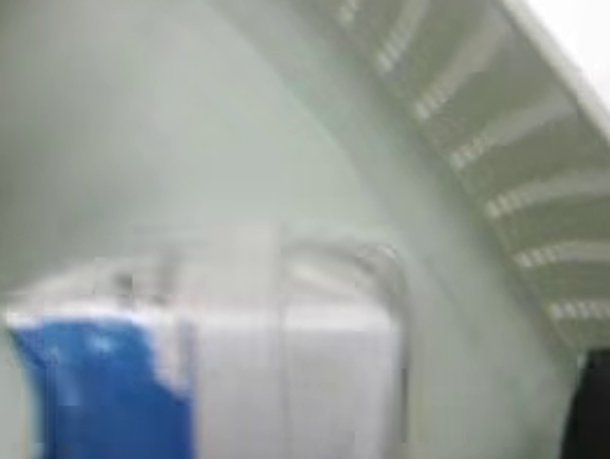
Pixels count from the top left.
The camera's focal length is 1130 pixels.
How far is the surface at (26, 47) from where the picture was taken, in inches? Digits only.
9.6
How far away from the viewer does the surface at (427, 367) sit, in inches? Digits only.
9.1
The surface at (527, 290) — depth, in inches? Digits only.
9.1
From the surface at (527, 290), how far is the surface at (427, 367), in inches? Digits only.
1.0
How far is the surface at (144, 214) from where the picture was taken, in inches? Digits only.
9.4
Checking: how far is the surface at (427, 35) from my camera right now, in inches? Digits only.
9.3
